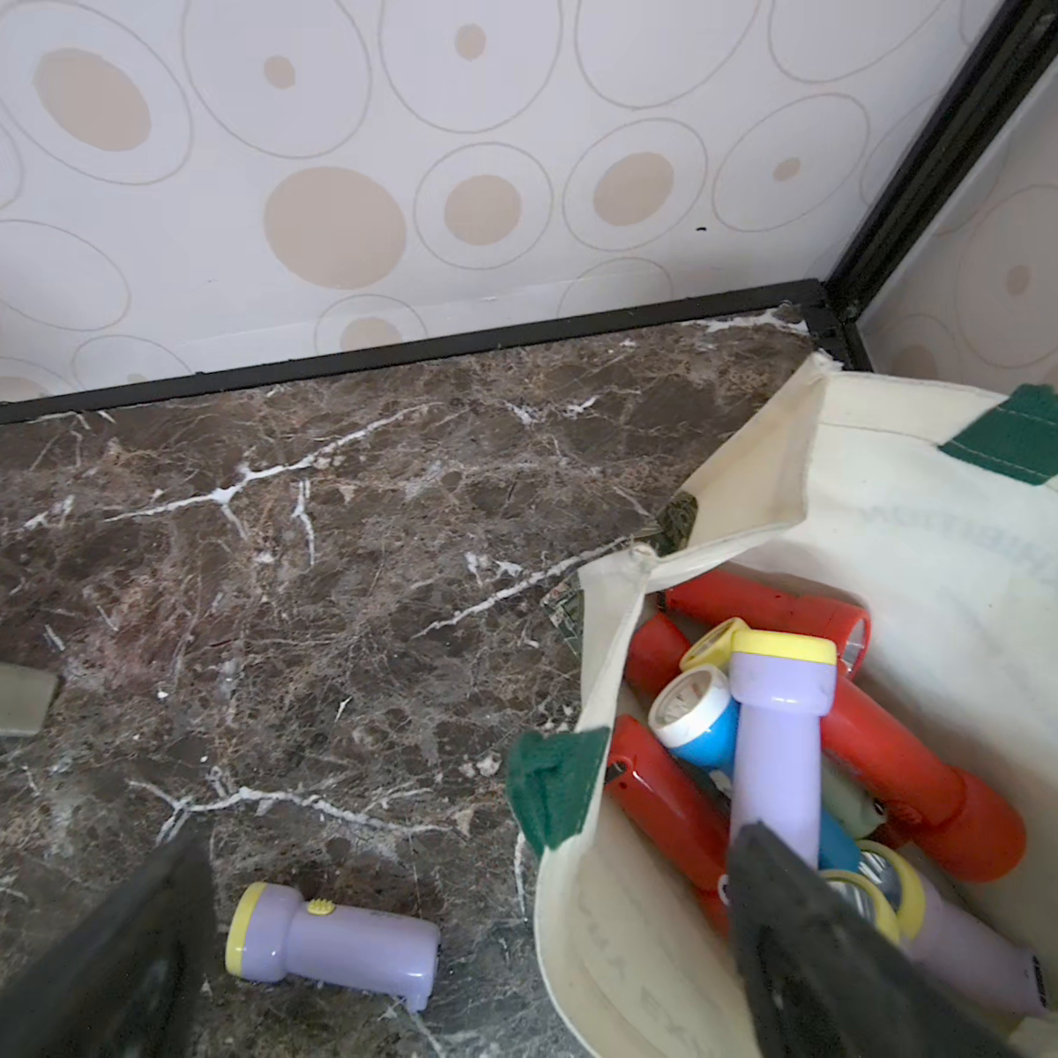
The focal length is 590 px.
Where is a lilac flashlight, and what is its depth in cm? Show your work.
Pixel: (309, 938)
Opposite edges: (230, 926), (435, 964)
Apparent span = sqrt((435 - 230)**2 + (964 - 926)**2) = 208 px
True span ~ 12.0 cm
Depth = focal length * true span / apparent span = 590 * 12.0 / 208 = 34.0 cm
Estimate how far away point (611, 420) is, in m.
0.480
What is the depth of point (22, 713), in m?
0.413
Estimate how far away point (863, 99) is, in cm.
38.9
